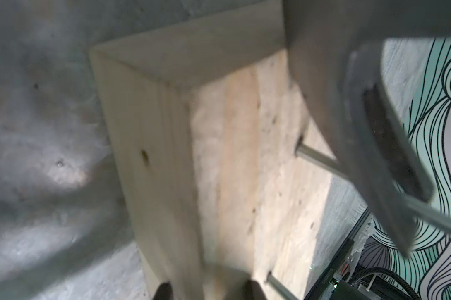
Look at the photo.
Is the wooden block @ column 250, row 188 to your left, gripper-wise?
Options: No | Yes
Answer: No
